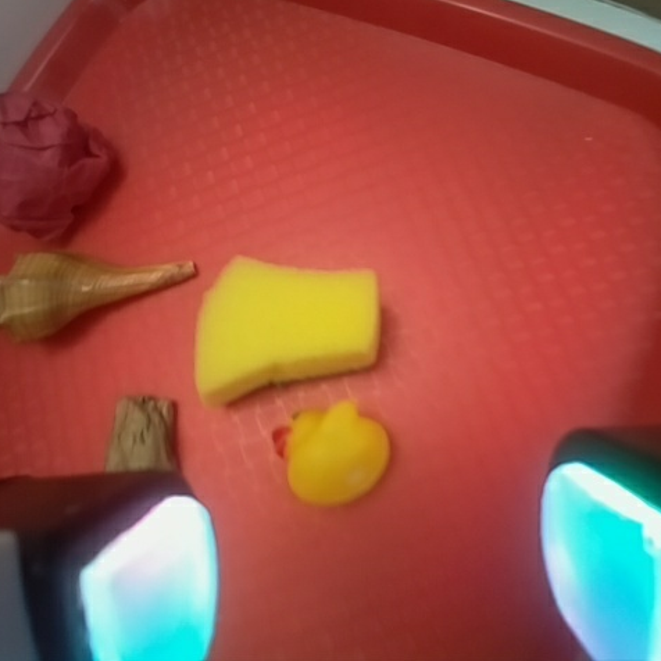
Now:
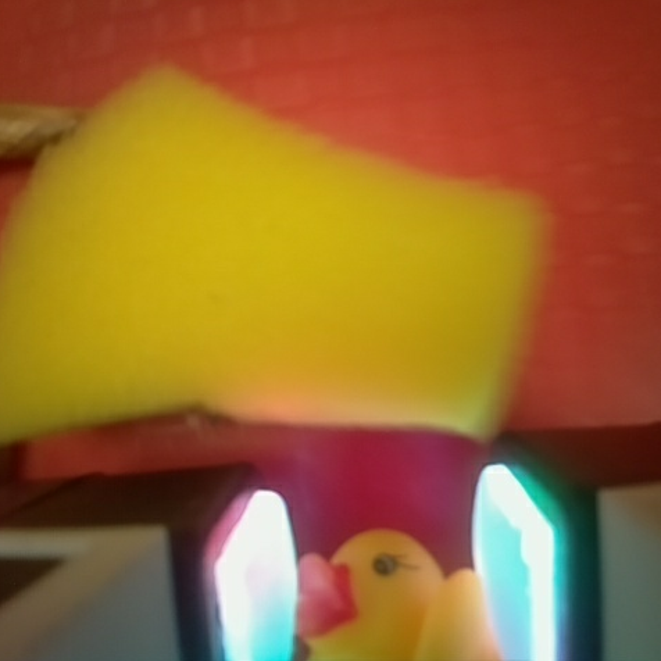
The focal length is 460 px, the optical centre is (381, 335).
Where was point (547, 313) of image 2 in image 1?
[396, 311]
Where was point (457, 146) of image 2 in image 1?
[345, 245]
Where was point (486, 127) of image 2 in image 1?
[357, 233]
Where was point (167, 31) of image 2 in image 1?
[208, 219]
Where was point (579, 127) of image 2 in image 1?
[400, 223]
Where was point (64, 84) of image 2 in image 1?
[167, 251]
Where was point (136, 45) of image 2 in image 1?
[196, 227]
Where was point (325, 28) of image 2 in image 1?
[278, 204]
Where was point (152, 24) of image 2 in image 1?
[201, 216]
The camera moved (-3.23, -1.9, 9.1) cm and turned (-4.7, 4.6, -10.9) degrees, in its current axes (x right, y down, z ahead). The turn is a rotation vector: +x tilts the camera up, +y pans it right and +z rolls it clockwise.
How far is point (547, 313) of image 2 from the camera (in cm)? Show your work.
In image 1: (396, 311)
Lens distortion: small
Corrected for the turn = (396, 311) rotated by (4.7, -4.6, 10.9) degrees = (367, 273)
Parallax in x = 367 - 547 = -180 px
Pixels from centre = 367 - 381 = -14 px
Depth = (focal length * move right - pixels from centre * move ahead) / parallax = (460 * (-3.23) - (-14) * 9.1) / (-180) = (-1485.8 - (-127.4)) / (-180) = -1358.4 / (-180) = 7.5 cm
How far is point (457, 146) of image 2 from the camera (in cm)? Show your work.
In image 1: (345, 245)
Lens distortion: small
Corrected for the turn = (345, 245) rotated by (4.7, -4.6, 10.9) degrees = (329, 195)
Parallax in x = 329 - 457 = -128 px
Pixels from centre = 329 - 381 = -52 px
Depth = (focal length * move right - pixels from centre * move ahead) / parallax = (460 * (-3.23) - (-52) * 9.1) / (-128) = (-1485.8 - (-473.2)) / (-128) = -1012.6 / (-128) = 7.9 cm
